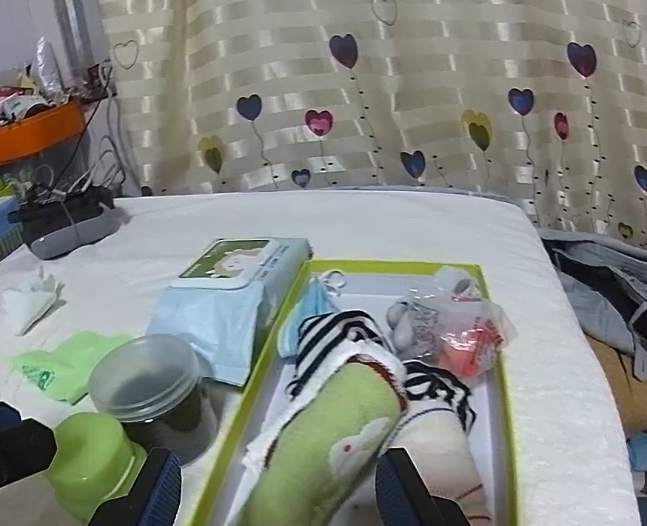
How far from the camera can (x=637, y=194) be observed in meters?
0.710

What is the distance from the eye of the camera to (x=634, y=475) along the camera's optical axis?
0.536 meters

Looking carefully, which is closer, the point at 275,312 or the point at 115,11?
the point at 275,312

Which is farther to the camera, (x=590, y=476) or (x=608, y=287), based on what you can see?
(x=608, y=287)

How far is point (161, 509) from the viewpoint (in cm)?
8.7

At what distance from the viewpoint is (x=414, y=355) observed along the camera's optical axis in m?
0.279

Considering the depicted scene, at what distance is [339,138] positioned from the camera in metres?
0.813

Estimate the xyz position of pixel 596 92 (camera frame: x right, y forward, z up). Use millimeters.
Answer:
(500, 687, 331)

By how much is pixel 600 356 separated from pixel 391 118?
0.491 m

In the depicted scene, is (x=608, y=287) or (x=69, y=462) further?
(x=608, y=287)

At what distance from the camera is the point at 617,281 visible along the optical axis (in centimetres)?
57.9

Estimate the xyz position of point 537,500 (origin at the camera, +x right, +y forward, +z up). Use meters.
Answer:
(0.123, 0.208, -0.124)

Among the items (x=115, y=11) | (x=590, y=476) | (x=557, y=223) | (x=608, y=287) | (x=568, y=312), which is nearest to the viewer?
(x=590, y=476)

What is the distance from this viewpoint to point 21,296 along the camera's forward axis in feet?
1.311

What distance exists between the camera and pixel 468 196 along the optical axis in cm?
60.5

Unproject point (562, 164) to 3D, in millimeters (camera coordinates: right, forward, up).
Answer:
(444, 752, 199)

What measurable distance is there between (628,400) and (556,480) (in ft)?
1.396

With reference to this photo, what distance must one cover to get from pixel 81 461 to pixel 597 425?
1.014ft

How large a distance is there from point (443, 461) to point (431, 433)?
0.050 feet

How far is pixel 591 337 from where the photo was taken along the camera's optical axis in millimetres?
585

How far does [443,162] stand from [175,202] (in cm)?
45.6

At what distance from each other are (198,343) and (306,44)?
63.3cm

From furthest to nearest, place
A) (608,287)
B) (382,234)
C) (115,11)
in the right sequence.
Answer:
(115,11)
(608,287)
(382,234)
